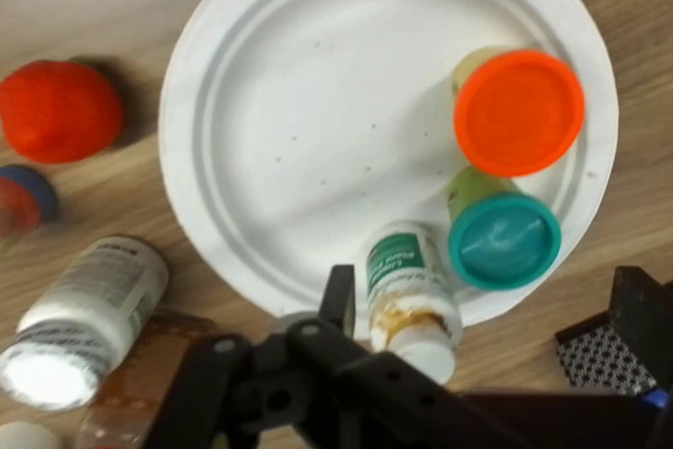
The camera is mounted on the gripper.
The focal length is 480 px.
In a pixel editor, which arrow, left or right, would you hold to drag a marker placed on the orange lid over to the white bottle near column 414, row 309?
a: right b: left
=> b
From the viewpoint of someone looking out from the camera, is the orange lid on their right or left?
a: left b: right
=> b
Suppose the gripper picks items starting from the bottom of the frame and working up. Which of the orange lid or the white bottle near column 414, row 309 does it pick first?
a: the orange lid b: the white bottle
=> b
